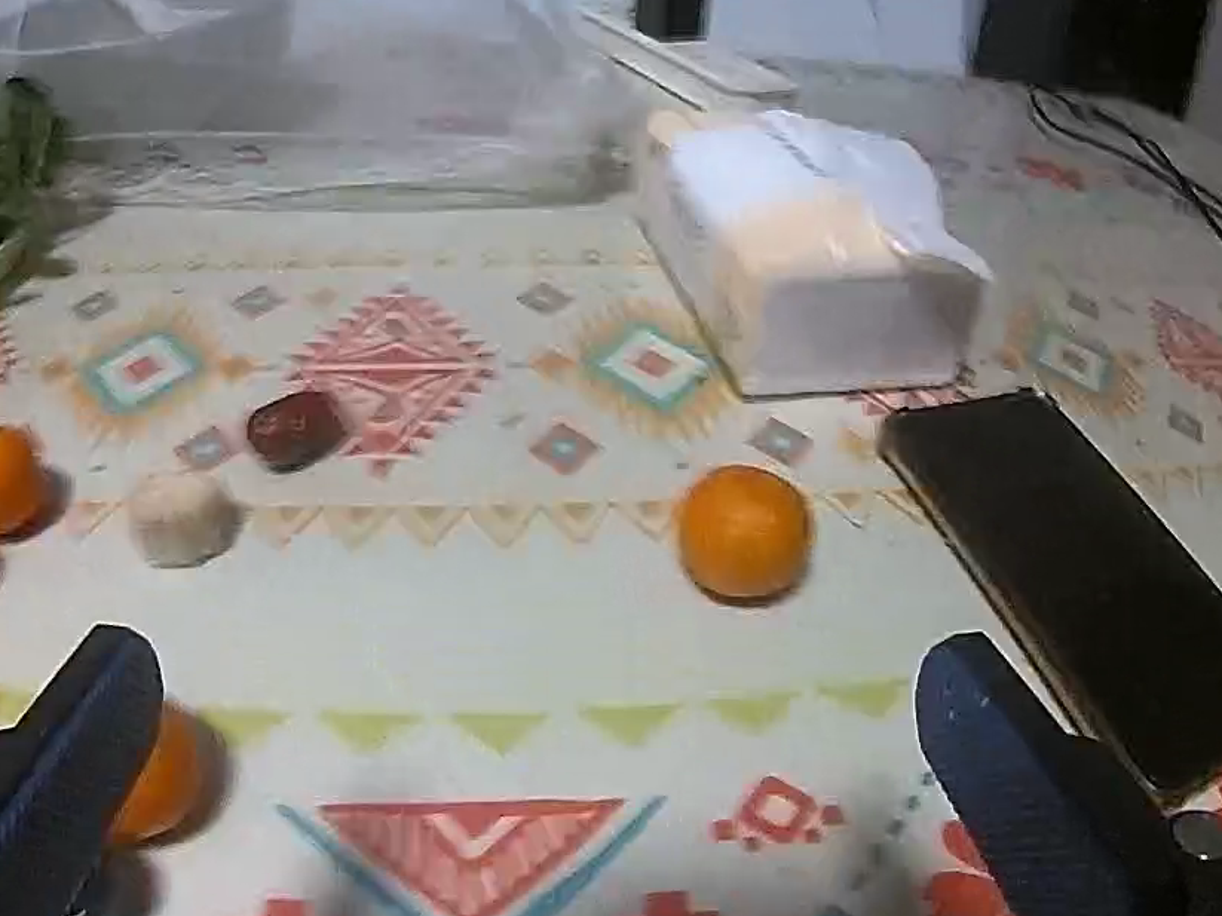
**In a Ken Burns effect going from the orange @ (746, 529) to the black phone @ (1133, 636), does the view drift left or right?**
right

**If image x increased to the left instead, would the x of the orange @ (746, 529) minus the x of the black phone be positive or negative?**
positive

